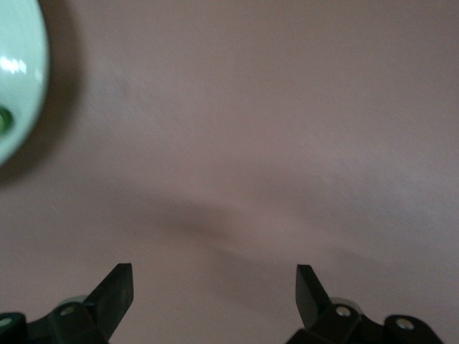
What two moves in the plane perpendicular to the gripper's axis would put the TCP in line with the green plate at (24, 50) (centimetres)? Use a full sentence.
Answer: The sideways and vertical offset from the gripper's axis to the green plate at (24, 50) is 13.6 centimetres to the left and 14.7 centimetres up.
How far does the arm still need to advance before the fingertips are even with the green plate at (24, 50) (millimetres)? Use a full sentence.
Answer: Along the tool axis, the green plate at (24, 50) sits beyond the tool tip by 43 millimetres.
